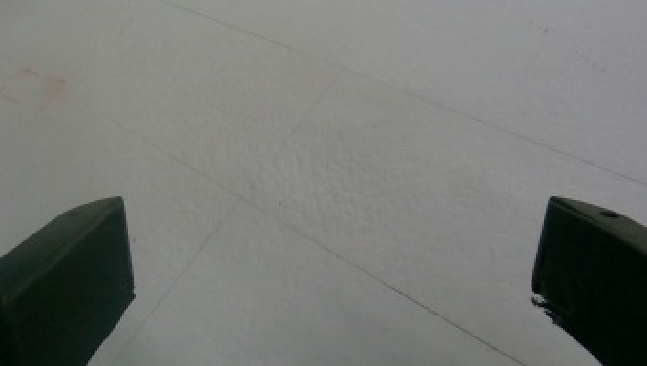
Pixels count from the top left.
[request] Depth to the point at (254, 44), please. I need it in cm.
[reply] around 24.9 centimetres
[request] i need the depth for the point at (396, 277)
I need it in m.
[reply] around 0.175 metres
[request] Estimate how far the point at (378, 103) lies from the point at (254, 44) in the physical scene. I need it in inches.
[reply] around 3.4 inches
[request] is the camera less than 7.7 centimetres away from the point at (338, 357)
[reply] no
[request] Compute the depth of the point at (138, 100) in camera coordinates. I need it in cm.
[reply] around 23.7 centimetres
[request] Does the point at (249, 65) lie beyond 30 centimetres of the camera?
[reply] no
